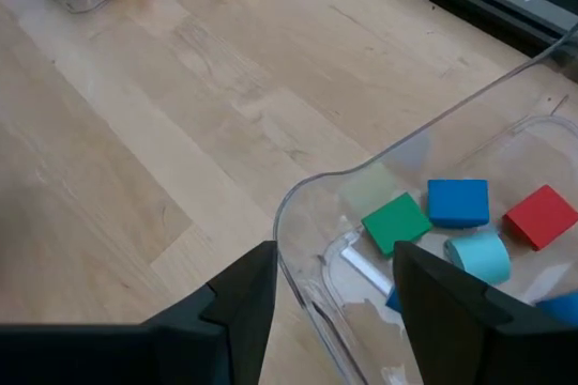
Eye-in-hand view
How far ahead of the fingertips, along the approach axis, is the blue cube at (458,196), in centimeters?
12.5 cm
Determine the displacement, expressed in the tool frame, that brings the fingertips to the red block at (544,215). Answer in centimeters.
right 14.6 cm, then down 3.6 cm, then forward 11.1 cm
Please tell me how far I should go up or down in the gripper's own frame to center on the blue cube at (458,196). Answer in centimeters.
down 2.8 cm
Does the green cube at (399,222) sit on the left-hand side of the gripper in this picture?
no
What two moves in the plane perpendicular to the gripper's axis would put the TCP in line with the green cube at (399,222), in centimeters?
right 5.4 cm, then down 4.5 cm
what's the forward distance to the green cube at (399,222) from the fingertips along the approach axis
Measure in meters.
0.119 m
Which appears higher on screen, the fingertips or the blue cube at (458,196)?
the blue cube at (458,196)
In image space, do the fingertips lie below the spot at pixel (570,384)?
no
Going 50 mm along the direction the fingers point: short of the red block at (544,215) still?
yes
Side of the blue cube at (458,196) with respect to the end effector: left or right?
right
